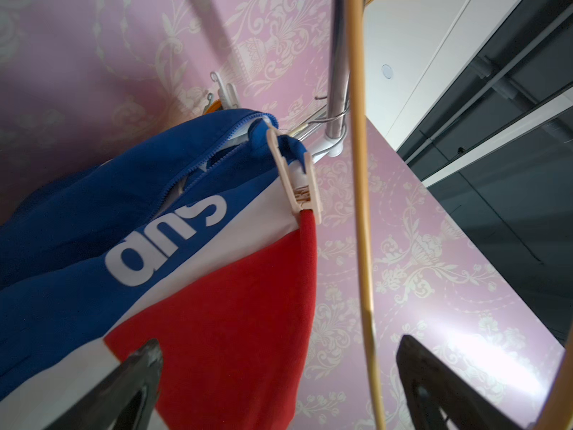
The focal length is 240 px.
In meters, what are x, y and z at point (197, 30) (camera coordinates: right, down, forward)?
(-0.119, -0.231, 0.316)

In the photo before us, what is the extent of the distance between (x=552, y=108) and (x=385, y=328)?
155.1 centimetres

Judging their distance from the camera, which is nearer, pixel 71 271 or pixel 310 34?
pixel 71 271

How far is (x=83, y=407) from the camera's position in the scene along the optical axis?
62mm

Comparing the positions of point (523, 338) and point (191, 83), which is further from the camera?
point (523, 338)

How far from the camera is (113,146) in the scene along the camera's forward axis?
1.232ft

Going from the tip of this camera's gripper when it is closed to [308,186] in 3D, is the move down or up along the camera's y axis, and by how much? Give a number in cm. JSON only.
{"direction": "up", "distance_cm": 6.9}

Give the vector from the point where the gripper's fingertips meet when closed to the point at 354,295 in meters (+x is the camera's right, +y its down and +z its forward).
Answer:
(0.191, 0.160, 0.586)

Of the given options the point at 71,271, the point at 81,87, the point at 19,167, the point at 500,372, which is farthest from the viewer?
the point at 500,372

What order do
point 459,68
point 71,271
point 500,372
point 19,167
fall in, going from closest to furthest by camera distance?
point 71,271 < point 19,167 < point 500,372 < point 459,68

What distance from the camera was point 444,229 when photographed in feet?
2.22

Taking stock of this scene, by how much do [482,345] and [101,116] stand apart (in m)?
0.93

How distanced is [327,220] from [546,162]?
322.9 centimetres

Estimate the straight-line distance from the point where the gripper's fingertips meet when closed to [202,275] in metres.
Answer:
0.10

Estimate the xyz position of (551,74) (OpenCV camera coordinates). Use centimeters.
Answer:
(210.6, -104.5, 195.0)

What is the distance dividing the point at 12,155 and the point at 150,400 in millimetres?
384

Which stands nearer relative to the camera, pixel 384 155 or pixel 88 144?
pixel 88 144

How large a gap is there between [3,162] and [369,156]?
747mm

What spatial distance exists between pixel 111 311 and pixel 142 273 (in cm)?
2.9

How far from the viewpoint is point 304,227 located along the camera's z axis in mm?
176

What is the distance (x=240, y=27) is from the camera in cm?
35.2

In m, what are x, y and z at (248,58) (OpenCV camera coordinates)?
(-0.065, -0.249, 0.406)

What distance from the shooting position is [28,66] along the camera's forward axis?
0.776 ft

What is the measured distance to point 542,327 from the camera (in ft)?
2.05

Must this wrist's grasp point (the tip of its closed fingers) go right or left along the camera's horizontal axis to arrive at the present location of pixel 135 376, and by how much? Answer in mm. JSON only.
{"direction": "left", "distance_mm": 46}

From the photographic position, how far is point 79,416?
0.06 meters

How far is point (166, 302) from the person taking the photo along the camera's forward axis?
0.16 metres
